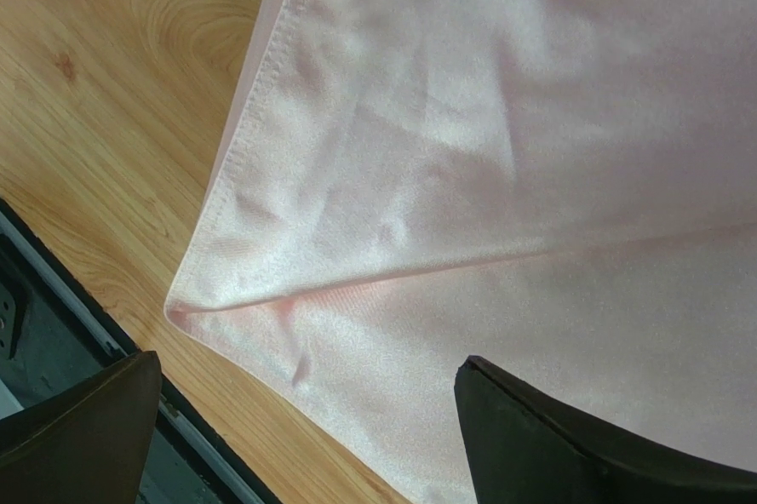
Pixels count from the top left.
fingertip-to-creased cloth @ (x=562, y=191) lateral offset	76mm to the right
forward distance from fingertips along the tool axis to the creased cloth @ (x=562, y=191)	46mm
